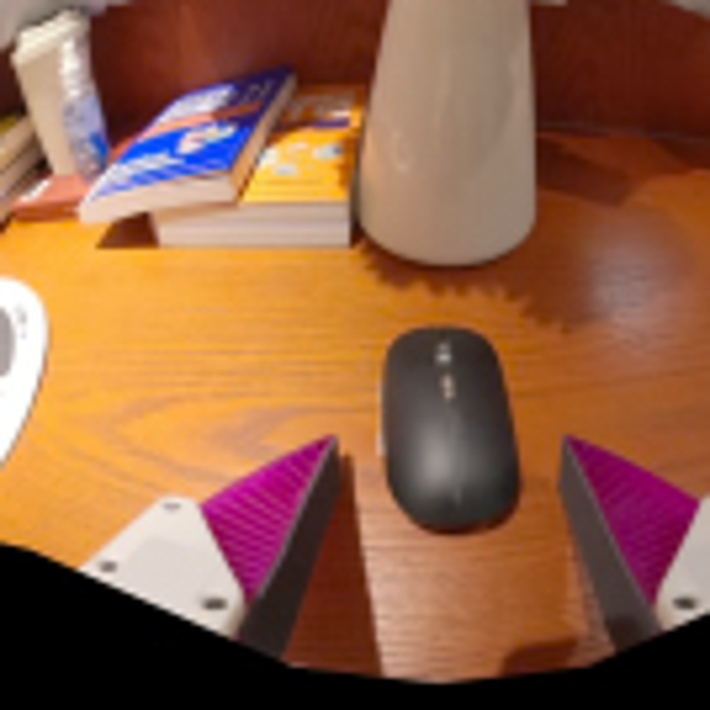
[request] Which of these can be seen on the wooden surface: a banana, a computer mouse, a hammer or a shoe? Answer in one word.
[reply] Mouse
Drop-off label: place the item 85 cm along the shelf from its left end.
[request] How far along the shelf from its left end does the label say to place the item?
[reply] The label says to place it 85 cm along the shelf.
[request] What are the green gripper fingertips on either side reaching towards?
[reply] The fingertips are purple, not green; they're either side of a dark mouse.
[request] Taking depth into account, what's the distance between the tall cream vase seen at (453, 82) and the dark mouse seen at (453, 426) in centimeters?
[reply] Just about 17.9 centimetres.
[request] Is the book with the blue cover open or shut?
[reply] It is shut.
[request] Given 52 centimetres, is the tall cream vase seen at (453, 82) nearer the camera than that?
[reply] Yep.
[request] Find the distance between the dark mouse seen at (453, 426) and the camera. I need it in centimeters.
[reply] Looks like 19.1 centimetres.
